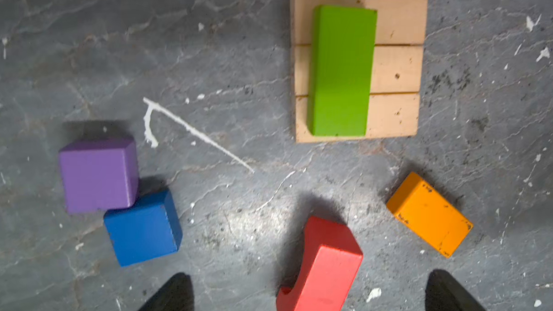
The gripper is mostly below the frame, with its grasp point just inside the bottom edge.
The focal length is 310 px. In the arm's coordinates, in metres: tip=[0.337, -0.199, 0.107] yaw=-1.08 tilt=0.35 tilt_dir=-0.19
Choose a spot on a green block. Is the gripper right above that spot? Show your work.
Green block: at (340, 79)
Spot straight below the gripper: (270, 176)
Offset right in the image ≈ 0.032 m
Offset up in the image ≈ 0.056 m
Image right, in the arm's axes = (cos(yaw), sin(yaw)) = (cos(-1.08), sin(-1.08)) = (0.471, -0.882)
Image up, in the arm's axes = (-sin(yaw), cos(yaw)) = (0.882, 0.471)
Move = offset right × image right + offset up × image up = 0.032 × (0.471, -0.882) + 0.056 × (0.882, 0.471) = (0.064, -0.002) m
New position = tip + move = (0.337, -0.199) + (0.064, -0.002) = (0.401, -0.201) m
Length of the move = √(0.064² + (-0.002)²) = 0.064 m
Lined up (within 0.02 m)? 0.064 ≥ 0.02, so no
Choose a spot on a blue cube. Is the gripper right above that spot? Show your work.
Blue cube: at (145, 229)
Spot straight below the gripper: (270, 176)
Offset right in the image ≈ -0.069 m
Offset up in the image ≈ -0.016 m
Image right, in the arm's axes = (cos(yaw), sin(yaw)) = (cos(-1.08), sin(-1.08)) = (0.471, -0.882)
Image up, in the arm's axes = (-sin(yaw), cos(yaw)) = (0.882, 0.471)
Move = offset right × image right + offset up × image up = -0.069 × (0.471, -0.882) + (-0.016) × (0.882, 0.471) = (-0.047, 0.053) m
New position = tip + move = (0.337, -0.199) + (-0.047, 0.053) = (0.290, -0.146) m
Length of the move = √((-0.047)² + 0.053²) = 0.071 m
Lined up (within 0.02 m)? 0.071 ≥ 0.02, so no
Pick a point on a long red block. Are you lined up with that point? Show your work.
Long red block: at (309, 304)
Spot straight below the gripper: (270, 176)
Offset right in the image ≈ 0.017 m
Offset up in the image ≈ -0.065 m
Image right, in the arm's axes = (cos(yaw), sin(yaw)) = (cos(-1.08), sin(-1.08)) = (0.471, -0.882)
Image up, in the arm's axes = (-sin(yaw), cos(yaw)) = (0.882, 0.471)
Move = offset right × image right + offset up × image up = 0.017 × (0.471, -0.882) + (-0.065) × (0.882, 0.471) = (-0.049, -0.046) m
New position = tip + move = (0.337, -0.199) + (-0.049, -0.046) = (0.288, -0.245) m
Length of the move = √((-0.049)² + (-0.046)²) = 0.067 m
Lined up (within 0.02 m)? 0.067 ≥ 0.02, so no
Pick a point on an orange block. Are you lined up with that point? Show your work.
Orange block: at (419, 207)
Spot straight below the gripper: (270, 176)
Offset right in the image ≈ 0.093 m
Offset up in the image ≈ -0.023 m
Image right, in the arm's axes = (cos(yaw), sin(yaw)) = (cos(-1.08), sin(-1.08)) = (0.471, -0.882)
Image up, in the arm's axes = (-sin(yaw), cos(yaw)) = (0.882, 0.471)
Move = offset right × image right + offset up × image up = 0.093 × (0.471, -0.882) + (-0.023) × (0.882, 0.471) = (0.024, -0.093) m
New position = tip + move = (0.337, -0.199) + (0.024, -0.093) = (0.361, -0.292) m
Length of the move = √(0.024² + (-0.093)²) = 0.096 m
Lined up (within 0.02 m)? 0.096 ≥ 0.02, so no
